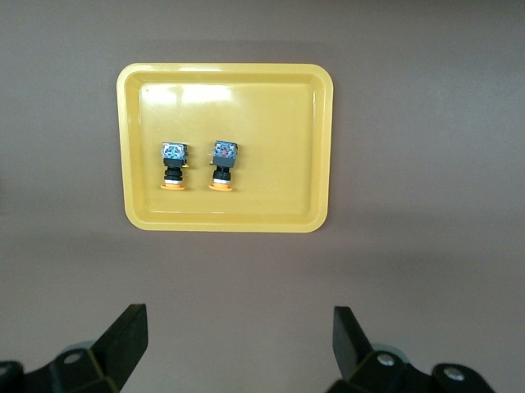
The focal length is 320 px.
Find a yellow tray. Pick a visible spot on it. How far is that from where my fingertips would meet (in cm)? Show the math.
Where the fingertips would meet: at (243, 313), depth ≈ 16.4 cm
Yellow tray: at (268, 108), depth ≈ 51.4 cm
Forward = object depth − fingertip depth = 51.4 − 16.4 = 35.0 cm
Right of the fingertips ≈ 1.7 cm
Down from the fingertips ≈ -20.5 cm
Straight-line distance = √(forward² + right² + down²) = √(35.0² + 1.7² + (-20.5)²) = 40.6 cm
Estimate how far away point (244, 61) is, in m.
0.50
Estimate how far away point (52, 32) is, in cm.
50.1
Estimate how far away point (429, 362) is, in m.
0.59
